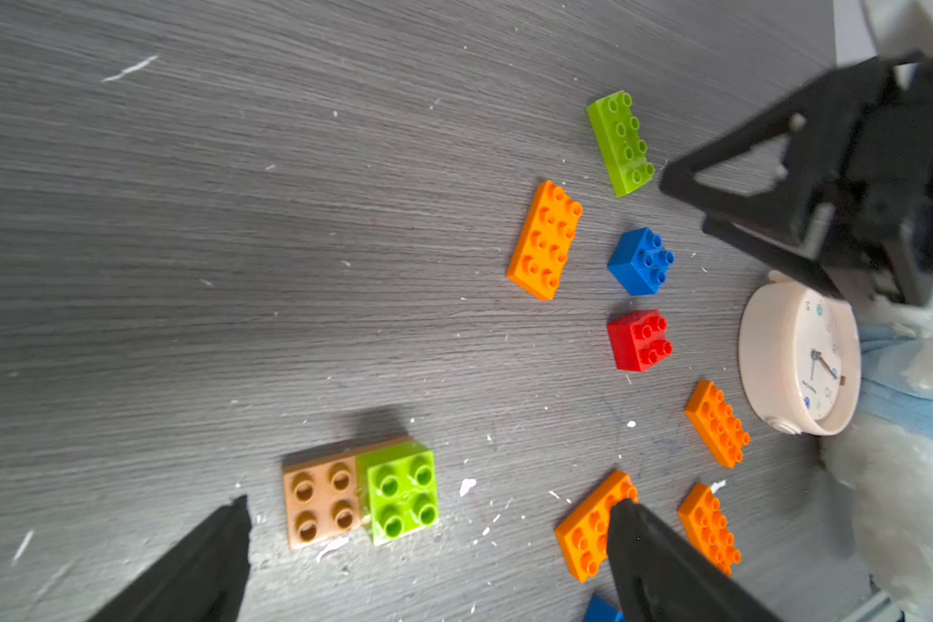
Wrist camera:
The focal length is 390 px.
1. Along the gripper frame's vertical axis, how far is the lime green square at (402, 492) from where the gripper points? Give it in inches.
down by 2 in
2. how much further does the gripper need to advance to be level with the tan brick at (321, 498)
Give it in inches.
2 in
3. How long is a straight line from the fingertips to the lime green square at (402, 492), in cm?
8 cm
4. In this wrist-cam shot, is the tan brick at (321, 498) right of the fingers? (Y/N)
N
